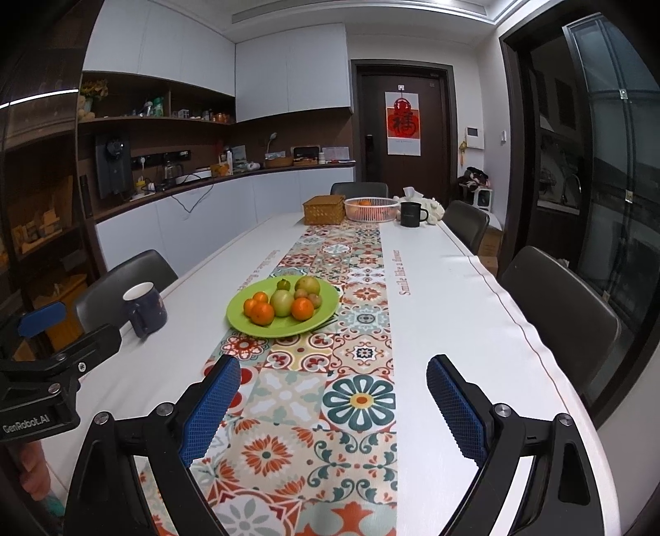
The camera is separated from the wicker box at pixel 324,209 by 103.6 cm.
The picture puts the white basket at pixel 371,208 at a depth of 103.5 cm.
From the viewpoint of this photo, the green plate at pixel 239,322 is 43.0 cm away.
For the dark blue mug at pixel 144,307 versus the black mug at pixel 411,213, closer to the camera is the dark blue mug.
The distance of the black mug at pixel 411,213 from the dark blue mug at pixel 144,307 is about 94.9 cm.
